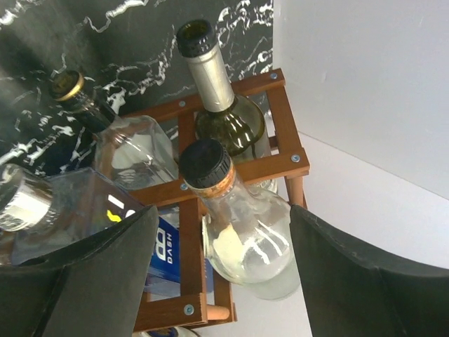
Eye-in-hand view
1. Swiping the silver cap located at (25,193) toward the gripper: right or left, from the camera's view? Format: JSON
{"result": "right"}
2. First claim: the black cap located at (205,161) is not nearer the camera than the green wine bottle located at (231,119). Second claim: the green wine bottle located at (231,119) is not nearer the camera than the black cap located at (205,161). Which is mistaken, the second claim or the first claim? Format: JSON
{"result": "the first claim"}
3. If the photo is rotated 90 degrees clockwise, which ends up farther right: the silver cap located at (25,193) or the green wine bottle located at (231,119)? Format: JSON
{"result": "the green wine bottle"}
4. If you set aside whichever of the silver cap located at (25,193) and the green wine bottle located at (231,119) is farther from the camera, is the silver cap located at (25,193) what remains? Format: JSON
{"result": "yes"}
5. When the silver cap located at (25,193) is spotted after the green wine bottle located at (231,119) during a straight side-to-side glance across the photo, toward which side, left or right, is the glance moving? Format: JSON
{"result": "left"}
